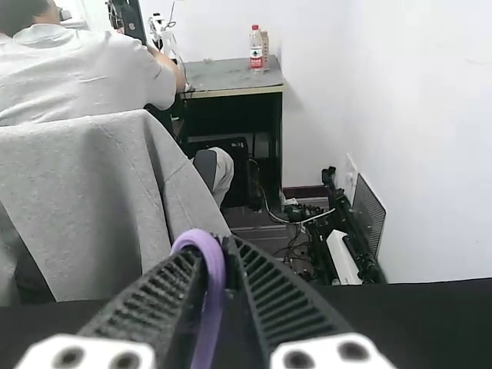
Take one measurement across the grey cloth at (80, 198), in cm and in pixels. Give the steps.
Actual size ≈ 30.7 cm
Edge pixels: (18, 231), (177, 148)
Size in pixels = √((177 − 18)² + (231 − 148)²) = 179 px
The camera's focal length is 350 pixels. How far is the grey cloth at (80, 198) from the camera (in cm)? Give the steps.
Distance from the camera = focal length × actual size ÷ size in pixels = 350 × 30.7 ÷ 179 = 60.0 cm
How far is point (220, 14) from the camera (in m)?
1.604
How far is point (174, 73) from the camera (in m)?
1.005
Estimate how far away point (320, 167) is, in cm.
181.1
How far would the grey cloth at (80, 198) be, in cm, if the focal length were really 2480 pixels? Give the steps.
Distance from the camera = focal length × actual size ÷ size in pixels = 2480 × 30.7 ÷ 179 = 425.3 cm
